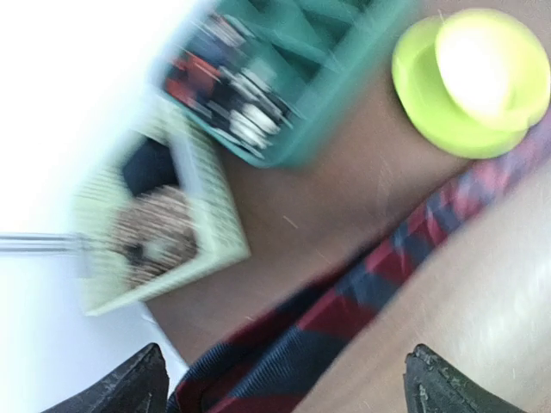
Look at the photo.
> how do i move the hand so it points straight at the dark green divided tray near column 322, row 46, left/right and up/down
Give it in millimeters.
47 mm to the right / 150 mm up.
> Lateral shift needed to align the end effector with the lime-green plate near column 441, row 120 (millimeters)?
162 mm to the right.
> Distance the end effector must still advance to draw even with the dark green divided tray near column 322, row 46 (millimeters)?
331 mm.
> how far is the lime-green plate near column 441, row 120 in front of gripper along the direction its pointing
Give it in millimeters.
218 mm.
